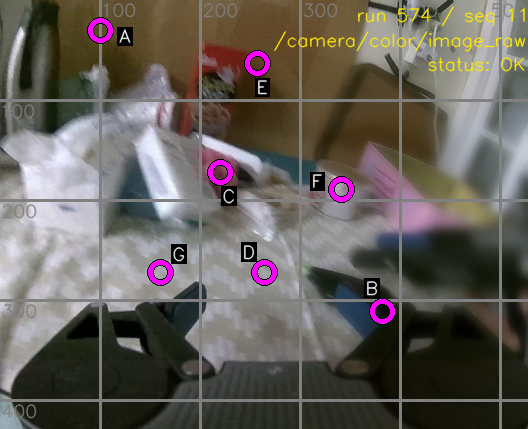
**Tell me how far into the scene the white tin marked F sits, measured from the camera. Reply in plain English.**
The camera is 32.1cm from the white tin marked F.

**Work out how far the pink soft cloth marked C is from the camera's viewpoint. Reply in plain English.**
Somewhere near 27.3cm.

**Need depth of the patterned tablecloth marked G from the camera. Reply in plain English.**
Estimated at 19.4cm.

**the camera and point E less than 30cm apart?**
No.

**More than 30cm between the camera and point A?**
Yes.

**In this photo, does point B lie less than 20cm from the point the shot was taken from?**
Yes.

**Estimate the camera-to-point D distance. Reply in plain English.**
22.4cm from the camera.

